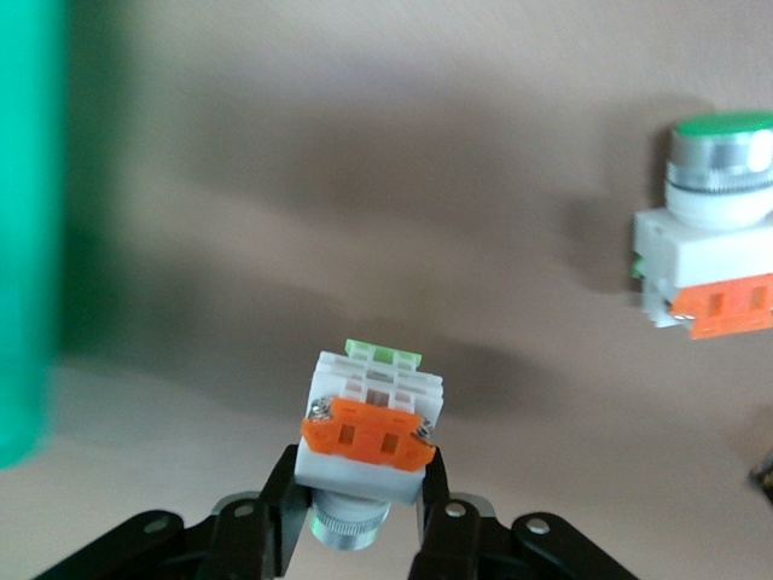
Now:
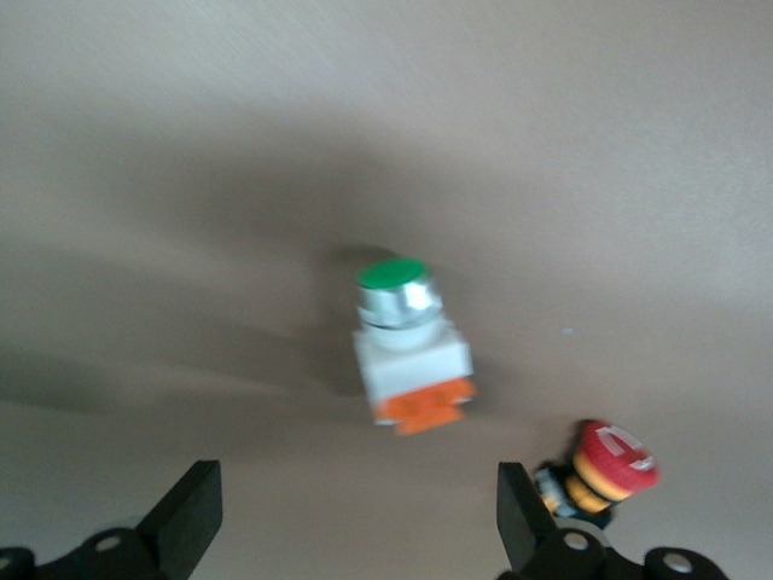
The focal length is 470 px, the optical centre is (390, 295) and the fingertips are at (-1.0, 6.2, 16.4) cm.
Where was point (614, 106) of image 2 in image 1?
out of view
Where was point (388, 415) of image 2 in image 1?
[685, 310]
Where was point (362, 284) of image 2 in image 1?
[684, 130]
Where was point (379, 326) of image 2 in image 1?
[694, 190]
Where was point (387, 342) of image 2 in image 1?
[698, 212]
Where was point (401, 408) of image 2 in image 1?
[704, 303]
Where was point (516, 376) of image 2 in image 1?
out of view
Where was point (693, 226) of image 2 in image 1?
out of view
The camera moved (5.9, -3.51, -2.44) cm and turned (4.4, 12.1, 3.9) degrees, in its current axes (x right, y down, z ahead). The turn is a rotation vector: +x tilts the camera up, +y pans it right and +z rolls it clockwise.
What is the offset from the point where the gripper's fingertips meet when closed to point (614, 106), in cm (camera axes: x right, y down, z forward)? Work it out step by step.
Same point in image 1: out of view, so can't triangulate
Depth by eye ≈ 18.0 cm
Right of the camera = (x - centre x) × depth / focal length = (614 - 390) × 18.0 / 470 = 8.6 cm
Down from the camera = (y - centre y) × depth / focal length = (106 - 295) × 18.0 / 470 = -7.2 cm
From the fingertips = (right, down, depth) - fingertips = (8.6, -7.2, 18.0) - (-1.0, 6.2, 16.4) = (9.6, -13.4, 1.6) cm
Between the fingers? no
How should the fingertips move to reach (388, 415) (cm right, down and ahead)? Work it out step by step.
Same point in image 1: (685, 310)
Lens distortion: small
With the camera's turn undone = (685, 310) rotated by (-4.4, -12.1, -3.9) degrees = (563, 328)
Disparity in x = 563 - 388 = 175 px
Pixels from centre = 563 - 390 = 173 px
Depth = (focal length × move right - pixels from centre × move ahead) / disparity = (470 × 5.9 - 173 × (-2.44)) / 175 = (2773 - (-422.12)) / 175 = 3195.12 / 175 = 18.3 cm
Right of the camera = (x - centre x) × depth / focal length = (388 - 390) × 18.3 / 470 = -0.1 cm
Down from the camera = (y - centre y) × depth / focal length = (415 - 295) × 18.3 / 470 = 4.7 cm
From the fingertips = (right, down, depth) - fingertips = (-0.1, 4.7, 18.3) - (-1.0, 6.2, 16.4) = (0.9, -1.5, 1.9) cm
Between the fingers? no
